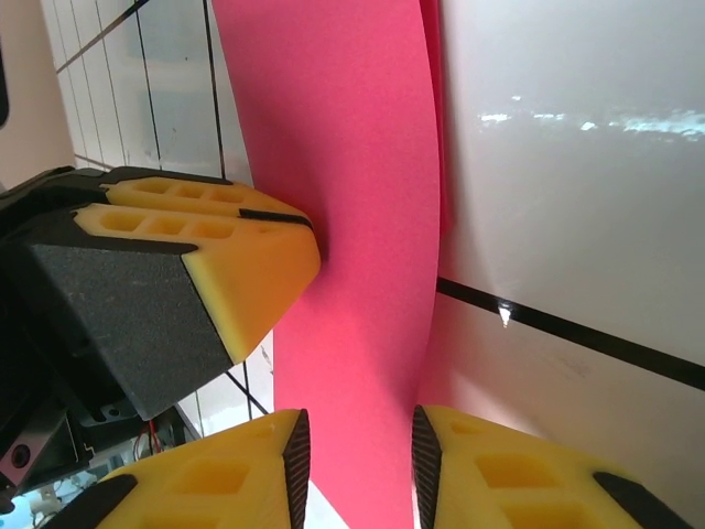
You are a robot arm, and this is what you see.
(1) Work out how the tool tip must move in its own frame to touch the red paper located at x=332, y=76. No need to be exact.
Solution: 1 centimetre to the left; 7 centimetres up; 6 centimetres forward.
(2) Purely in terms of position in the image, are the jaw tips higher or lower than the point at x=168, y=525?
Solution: The jaw tips are higher in the image.
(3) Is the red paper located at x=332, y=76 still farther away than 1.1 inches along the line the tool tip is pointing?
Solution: Yep.
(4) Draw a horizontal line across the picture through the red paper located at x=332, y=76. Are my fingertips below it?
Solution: Yep.
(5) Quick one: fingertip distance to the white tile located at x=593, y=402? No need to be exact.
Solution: Around 5 centimetres.
